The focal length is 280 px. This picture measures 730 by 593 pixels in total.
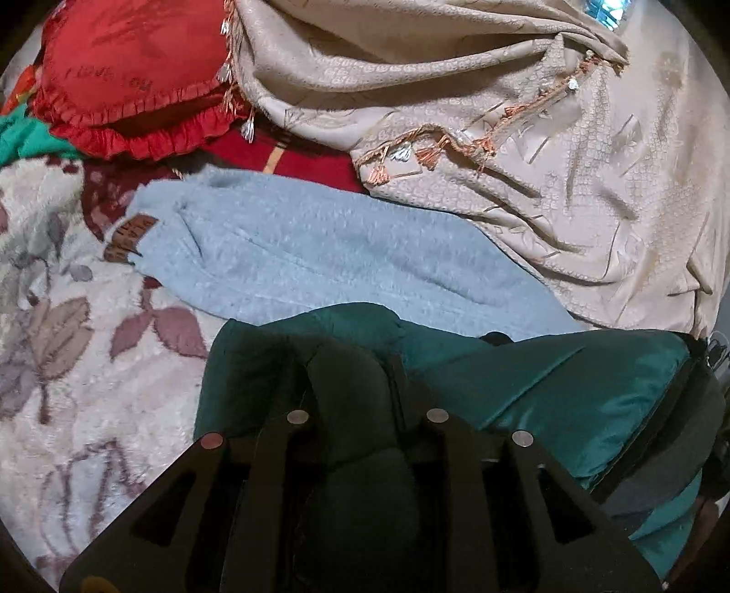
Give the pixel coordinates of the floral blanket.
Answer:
(69, 365)

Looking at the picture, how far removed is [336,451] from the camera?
0.242 feet

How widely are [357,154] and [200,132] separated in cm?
19.7

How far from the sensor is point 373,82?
0.244m

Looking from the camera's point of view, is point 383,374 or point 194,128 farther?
point 194,128

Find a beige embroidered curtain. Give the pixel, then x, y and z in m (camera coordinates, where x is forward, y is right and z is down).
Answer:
(525, 137), at (0.277, 0.213, -0.211)

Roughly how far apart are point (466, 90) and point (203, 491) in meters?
0.421

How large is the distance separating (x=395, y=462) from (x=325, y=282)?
6.18 inches

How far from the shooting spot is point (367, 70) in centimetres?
23.7

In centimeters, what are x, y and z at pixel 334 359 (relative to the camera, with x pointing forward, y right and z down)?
(10.9, -1.1, 2.4)

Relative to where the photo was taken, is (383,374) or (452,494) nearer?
(452,494)

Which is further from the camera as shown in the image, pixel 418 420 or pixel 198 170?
pixel 198 170

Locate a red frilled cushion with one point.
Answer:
[128, 78]

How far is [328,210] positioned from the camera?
240 mm

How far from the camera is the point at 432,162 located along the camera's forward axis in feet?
0.893

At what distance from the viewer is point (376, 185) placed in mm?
273

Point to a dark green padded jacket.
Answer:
[570,388]

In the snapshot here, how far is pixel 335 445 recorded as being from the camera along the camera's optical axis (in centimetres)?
7.5

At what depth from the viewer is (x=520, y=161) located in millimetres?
271

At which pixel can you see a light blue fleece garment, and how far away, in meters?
(320,256), 0.221 meters

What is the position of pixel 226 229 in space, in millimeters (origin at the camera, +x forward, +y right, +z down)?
(188, -100, -52)

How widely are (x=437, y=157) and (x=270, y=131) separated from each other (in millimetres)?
196
